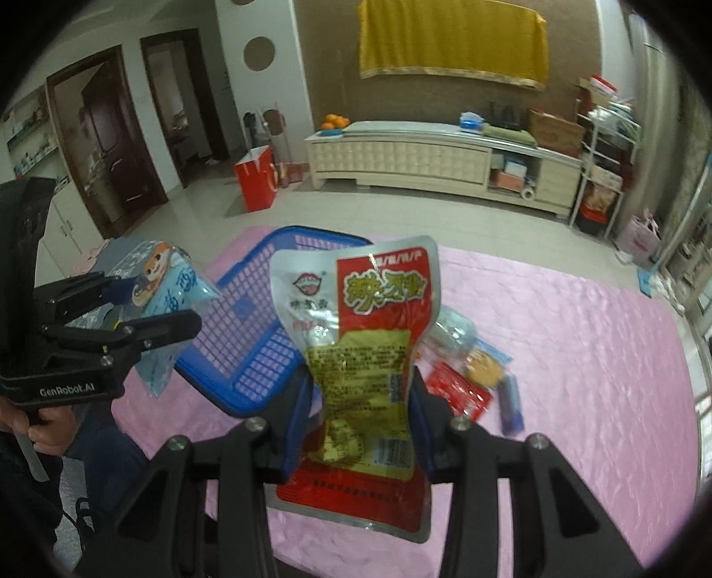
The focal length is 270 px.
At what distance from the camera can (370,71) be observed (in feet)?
3.999

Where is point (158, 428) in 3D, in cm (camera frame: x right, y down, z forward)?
(-29.7, 19.0, 29.2)

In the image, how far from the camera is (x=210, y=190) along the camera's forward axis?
207.6 cm

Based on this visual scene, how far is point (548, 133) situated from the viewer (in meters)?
1.007

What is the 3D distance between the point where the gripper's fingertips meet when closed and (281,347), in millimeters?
285

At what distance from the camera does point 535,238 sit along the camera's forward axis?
1.187 m

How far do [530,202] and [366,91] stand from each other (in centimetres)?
125.7

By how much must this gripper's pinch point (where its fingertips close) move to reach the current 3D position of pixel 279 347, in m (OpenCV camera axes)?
(-0.117, 0.032, 0.258)

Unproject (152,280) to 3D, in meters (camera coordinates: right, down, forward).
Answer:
(-0.137, -0.014, 0.143)

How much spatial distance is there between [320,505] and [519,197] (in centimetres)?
169.7

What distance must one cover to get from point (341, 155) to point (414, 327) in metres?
1.649

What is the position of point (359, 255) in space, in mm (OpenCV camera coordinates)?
(1, -21, 125)

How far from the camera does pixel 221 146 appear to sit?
2675 mm

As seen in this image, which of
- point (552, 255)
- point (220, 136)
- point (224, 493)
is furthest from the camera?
point (220, 136)

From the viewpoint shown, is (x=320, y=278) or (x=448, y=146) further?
(x=448, y=146)

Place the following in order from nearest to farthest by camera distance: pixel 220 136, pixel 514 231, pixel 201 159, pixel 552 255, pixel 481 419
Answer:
pixel 481 419 → pixel 552 255 → pixel 514 231 → pixel 220 136 → pixel 201 159

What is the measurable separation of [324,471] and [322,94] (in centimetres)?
207.3

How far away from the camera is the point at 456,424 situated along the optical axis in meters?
0.073

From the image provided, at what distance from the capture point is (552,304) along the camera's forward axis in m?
0.382

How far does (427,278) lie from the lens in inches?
4.46

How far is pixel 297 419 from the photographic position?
3.29 inches

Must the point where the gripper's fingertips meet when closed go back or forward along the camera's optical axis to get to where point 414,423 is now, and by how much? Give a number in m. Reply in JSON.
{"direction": "back", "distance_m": 0.041}

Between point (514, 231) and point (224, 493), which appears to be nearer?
point (224, 493)

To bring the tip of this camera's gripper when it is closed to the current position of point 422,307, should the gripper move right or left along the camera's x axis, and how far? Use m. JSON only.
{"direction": "right", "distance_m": 0.026}

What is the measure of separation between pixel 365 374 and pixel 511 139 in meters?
1.570

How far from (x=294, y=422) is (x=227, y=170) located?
119.12 inches

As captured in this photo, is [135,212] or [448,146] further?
[135,212]
